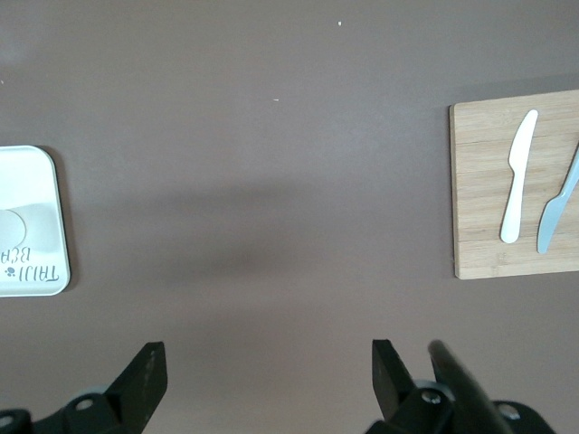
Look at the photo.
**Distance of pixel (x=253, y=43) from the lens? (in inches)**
18.1 inches

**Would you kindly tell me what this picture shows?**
It shows a view from above of a grey-brown surface with a wooden board carrying two knives on the right, a white item with lettering on the left, and black gripper parts at the bottom.

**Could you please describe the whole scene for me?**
A plain grey-brown surface is seen from above, with a light wooden board at the right holding a white knife and a light blue knife. At the left edge there is a white, round-cornered item with dark lettering that appears upside down. Black gripper parts reach in from the bottom of the picture.

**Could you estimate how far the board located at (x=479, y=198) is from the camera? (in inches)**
18.2 inches

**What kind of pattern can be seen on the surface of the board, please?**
A light wood grain.

